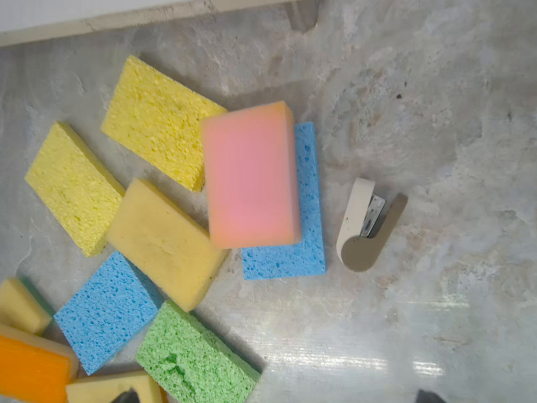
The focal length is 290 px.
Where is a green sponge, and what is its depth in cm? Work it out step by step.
Pixel: (202, 374)
Edges: (170, 394), (218, 339)
Apparent span = sqrt((218 - 170)^2 + (394 - 339)^2) = 73 px
True span ≈ 7.5 cm
Distance = focal length * true span / apparent span = 290 * 7.5 / 73 = 29.8 cm
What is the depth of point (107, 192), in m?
0.31
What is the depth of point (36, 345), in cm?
32.6
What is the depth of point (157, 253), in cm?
29.0
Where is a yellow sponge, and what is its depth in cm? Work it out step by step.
Pixel: (156, 111)
Edges: (144, 158), (185, 87)
Apparent span = sqrt((185 - 144)^2 + (158 - 87)^2) = 82 px
True span ≈ 7.6 cm
Distance = focal length * true span / apparent span = 290 * 7.6 / 82 = 26.9 cm
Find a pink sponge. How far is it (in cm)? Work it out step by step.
Pixel: (249, 137)
Edges: (206, 179), (296, 172)
Apparent span = sqrt((296 - 206)^2 + (179 - 172)^2) = 90 px
True span ≈ 7.7 cm
Distance = focal length * true span / apparent span = 290 * 7.7 / 90 = 24.8 cm
